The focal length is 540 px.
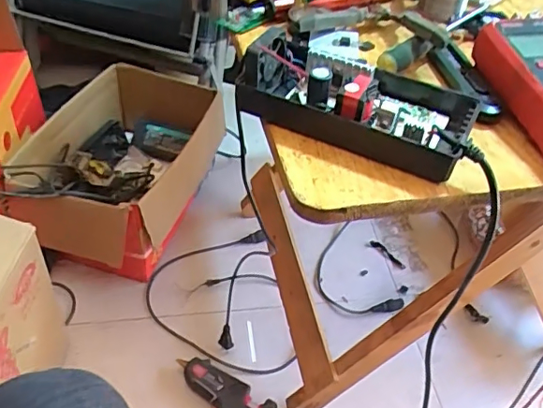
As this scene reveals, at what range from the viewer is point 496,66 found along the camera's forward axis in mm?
460

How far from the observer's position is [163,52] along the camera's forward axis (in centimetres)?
110.7

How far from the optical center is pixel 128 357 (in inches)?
34.54

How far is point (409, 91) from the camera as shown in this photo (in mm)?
459

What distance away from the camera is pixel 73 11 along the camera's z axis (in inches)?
43.88

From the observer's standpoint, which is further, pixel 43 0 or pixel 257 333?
pixel 43 0

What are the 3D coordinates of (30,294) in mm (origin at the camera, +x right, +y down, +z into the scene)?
(-315, 118, 701)

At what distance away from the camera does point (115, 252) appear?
2.917 feet

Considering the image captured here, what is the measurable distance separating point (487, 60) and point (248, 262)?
61.6 cm

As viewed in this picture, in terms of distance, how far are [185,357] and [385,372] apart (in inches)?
12.65

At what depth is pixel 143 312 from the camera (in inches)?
37.10

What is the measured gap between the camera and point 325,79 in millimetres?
412

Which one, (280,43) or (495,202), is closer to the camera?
(495,202)

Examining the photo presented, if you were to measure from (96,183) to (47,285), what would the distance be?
1.081ft

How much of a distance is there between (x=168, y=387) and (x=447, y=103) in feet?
2.07

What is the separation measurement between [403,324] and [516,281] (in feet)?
1.36

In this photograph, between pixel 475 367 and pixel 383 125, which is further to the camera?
pixel 475 367

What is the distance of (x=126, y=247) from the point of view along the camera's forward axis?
917 mm

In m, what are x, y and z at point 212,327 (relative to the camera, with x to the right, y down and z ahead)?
(-0.101, 0.213, 0.922)

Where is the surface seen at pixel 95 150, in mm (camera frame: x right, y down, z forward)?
(-369, -113, 1120)

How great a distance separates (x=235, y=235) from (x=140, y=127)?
338 mm

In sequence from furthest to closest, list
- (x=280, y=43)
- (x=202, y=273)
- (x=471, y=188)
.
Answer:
1. (x=202, y=273)
2. (x=280, y=43)
3. (x=471, y=188)

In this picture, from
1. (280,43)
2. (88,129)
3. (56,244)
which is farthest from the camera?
(88,129)
